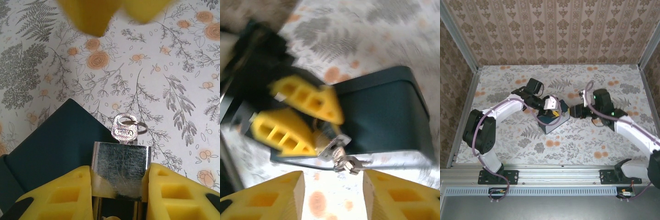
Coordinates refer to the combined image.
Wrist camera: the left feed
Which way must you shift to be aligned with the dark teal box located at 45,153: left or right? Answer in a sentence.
With the gripper as reference, the dark teal box located at 45,153 sits to the left.
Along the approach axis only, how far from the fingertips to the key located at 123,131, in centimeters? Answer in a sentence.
Moving straight along its axis, the tool tip reaches the level of the key located at 123,131 after 1.2 centimeters.
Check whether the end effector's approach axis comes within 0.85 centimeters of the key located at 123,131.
No
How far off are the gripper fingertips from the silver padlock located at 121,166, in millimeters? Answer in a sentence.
The straight-line distance between the gripper tips and the silver padlock located at 121,166 is 12 millimeters.
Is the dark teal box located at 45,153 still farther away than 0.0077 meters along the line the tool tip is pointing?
Yes
